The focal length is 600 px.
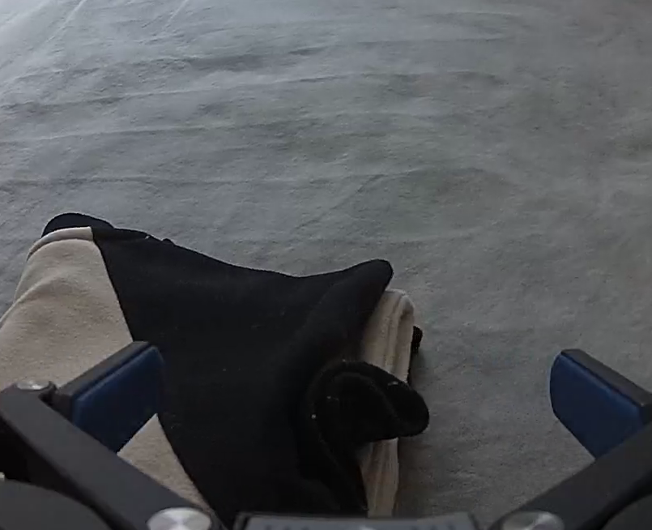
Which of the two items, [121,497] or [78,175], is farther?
[78,175]

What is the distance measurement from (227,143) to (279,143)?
37 mm

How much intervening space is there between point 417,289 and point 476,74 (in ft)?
0.713

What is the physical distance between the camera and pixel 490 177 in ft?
1.122

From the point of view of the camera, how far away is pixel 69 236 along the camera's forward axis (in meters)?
0.281

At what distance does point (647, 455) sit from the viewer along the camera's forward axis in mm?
67

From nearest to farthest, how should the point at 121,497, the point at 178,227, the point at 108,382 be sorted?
the point at 121,497 → the point at 108,382 → the point at 178,227

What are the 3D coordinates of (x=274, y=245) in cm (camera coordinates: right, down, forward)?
(-2.8, -1.1, 32.7)

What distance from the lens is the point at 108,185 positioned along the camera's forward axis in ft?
1.278

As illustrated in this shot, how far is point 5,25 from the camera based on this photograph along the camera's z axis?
70.3 centimetres

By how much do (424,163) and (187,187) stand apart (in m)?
0.151

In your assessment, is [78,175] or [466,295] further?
[78,175]

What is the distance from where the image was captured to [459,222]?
0.319 meters

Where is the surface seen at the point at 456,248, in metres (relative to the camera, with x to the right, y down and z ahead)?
(0.067, -0.008, 0.306)

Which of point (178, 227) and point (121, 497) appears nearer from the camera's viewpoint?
point (121, 497)

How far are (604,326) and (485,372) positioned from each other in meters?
0.062

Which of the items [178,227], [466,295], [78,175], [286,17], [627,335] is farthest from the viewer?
[286,17]

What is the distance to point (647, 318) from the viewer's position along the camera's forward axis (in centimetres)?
25.3

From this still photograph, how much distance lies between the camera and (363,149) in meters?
0.379

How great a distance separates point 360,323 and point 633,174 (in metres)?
0.220

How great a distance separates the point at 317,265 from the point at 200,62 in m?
0.286

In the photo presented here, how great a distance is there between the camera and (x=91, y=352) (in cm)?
22.8

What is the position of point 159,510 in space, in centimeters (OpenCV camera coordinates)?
(-1.9, 2.8, 6.2)
